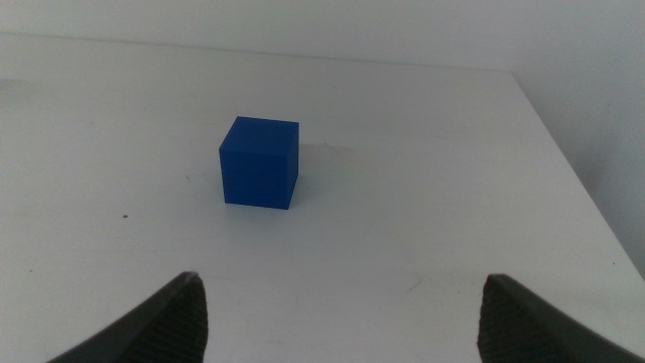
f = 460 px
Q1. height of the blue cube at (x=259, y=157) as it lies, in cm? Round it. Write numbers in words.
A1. Five centimetres

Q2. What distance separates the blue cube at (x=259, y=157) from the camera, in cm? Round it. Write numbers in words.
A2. Thirty-four centimetres

